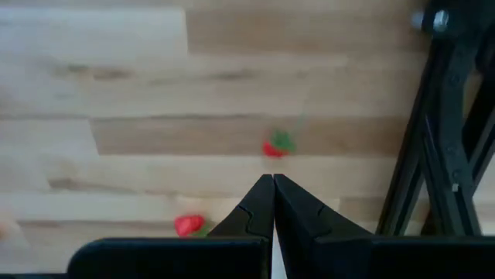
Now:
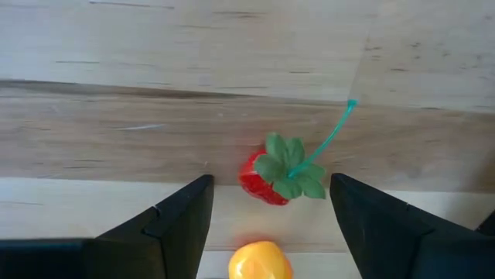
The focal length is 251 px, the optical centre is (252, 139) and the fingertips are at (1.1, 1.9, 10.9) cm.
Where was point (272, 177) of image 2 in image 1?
[275, 144]
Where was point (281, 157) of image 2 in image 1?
[278, 138]
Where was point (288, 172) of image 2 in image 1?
[282, 143]
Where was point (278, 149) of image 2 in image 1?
[277, 135]
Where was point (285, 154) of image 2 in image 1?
[280, 137]
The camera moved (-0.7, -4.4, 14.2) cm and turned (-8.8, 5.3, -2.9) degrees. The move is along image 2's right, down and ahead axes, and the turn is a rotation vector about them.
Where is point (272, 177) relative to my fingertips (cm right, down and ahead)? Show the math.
In image 1: (275, 144)
Lens distortion: small
Without the rotation = (275, 144) rotated by (8.8, -5.3, 2.9) degrees = (252, 106)
Disparity in y = 106 - 177 = -71 px
Pixels from centre = 106 - 139 = -33 px
Depth = (focal length · move down - pixels from centre · move ahead) / disparity = (251 · (-4.4) - (-33) · 14.2) / (-71) = (-1104.4 - (-468.6)) / (-71) = -635.8 / (-71) = 9.0 cm
Right of the camera = (x - centre x) · depth / focal length = (272 - 252) · 9.0 / 251 = 0.7 cm
Down from the camera = (y - centre y) · depth / focal length = (177 - 139) · 9.0 / 251 = 1.4 cm
From the fingertips = (right, down, depth) - fingertips = (0.7, 1.4, 9.0) - (1.1, 1.9, 10.9) = (-0.4, -0.5, -1.9) cm
Between the fingers? maybe
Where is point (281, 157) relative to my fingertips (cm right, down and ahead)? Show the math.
In image 1: (278, 138)
Lens distortion: small
Without the rotation = (278, 138) rotated by (8.8, -5.3, 2.9) degrees = (256, 100)
Disparity in y = 100 - 157 = -57 px
Pixels from centre = 100 - 139 = -39 px
Depth = (focal length · move down - pixels from centre · move ahead) / disparity = (251 · (-4.4) - (-39) · 14.2) / (-57) = (-1104.4 - (-553.8)) / (-57) = -550.6 / (-57) = 9.7 cm
Right of the camera = (x - centre x) · depth / focal length = (281 - 252) · 9.7 / 251 = 1.1 cm
Down from the camera = (y - centre y) · depth / focal length = (157 - 139) · 9.7 / 251 = 0.7 cm
From the fingertips = (right, down, depth) - fingertips = (1.1, 0.7, 9.7) - (1.1, 1.9, 10.9) = (0.0, -1.2, -1.2) cm
Between the fingers? maybe
